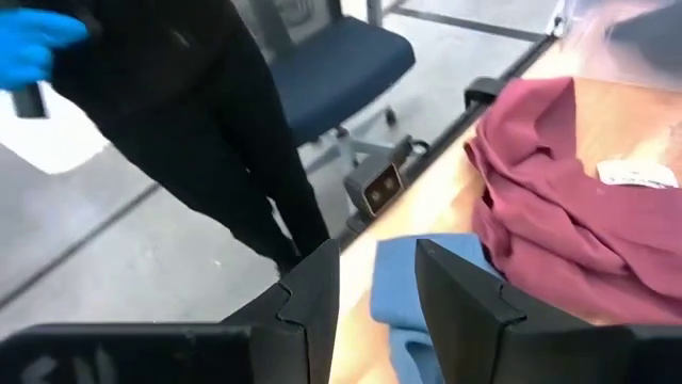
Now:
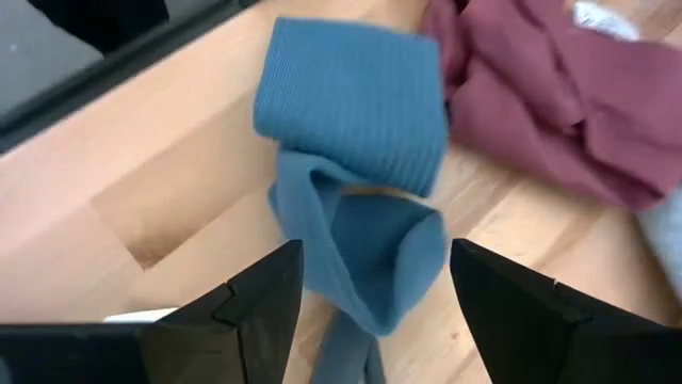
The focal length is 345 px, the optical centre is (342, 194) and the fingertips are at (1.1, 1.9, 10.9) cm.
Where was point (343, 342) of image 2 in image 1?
out of view
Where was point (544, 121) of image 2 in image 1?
[590, 270]
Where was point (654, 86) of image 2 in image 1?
out of view
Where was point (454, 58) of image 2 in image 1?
[498, 240]
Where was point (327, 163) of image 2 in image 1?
[419, 335]
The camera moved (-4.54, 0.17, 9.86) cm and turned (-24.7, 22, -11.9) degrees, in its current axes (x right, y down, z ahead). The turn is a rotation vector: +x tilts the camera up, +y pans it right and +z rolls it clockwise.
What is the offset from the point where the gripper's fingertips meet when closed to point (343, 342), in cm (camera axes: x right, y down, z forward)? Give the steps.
Match in image 1: out of view, so can't triangulate
Estimated depth ~ 15.9 cm
Right of the camera = (x - centre x) * depth / focal length = (343 - 342) * 15.9 / 345 = 0.0 cm
Down from the camera = (y - centre y) * depth / focal length = (342 - 194) * 15.9 / 345 = 6.8 cm
Offset = (right, down, depth) - fingertips = (0.0, 6.8, 15.9) - (1.1, 1.9, 10.9) = (-1.1, 4.9, 5.0) cm
Between the fingers? no
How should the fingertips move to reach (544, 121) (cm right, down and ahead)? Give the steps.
Match in image 1: (590, 270)
Lens distortion: small
Corrected for the turn = (590, 270) rotated by (24.7, -22, 11.9) degrees = (420, 147)
Disparity in x = 420 - 544 = -124 px
Pixels from centre = 420 - 342 = 78 px
Depth = (focal length * move right - pixels from centre * move ahead) / disparity = (345 * (-4.54) - 78 * 9.86) / (-124) = (-1566.3 - 769.08) / (-124) = -2335.38 / (-124) = 18.8 cm
Right of the camera ~ 11.1 cm
Down from the camera ~ -4.1 cm
Offset = (right, down, depth) - fingertips = (11.1, -4.1, 18.8) - (1.1, 1.9, 10.9) = (10.0, -6.0, 7.9) cm
Between the fingers? no
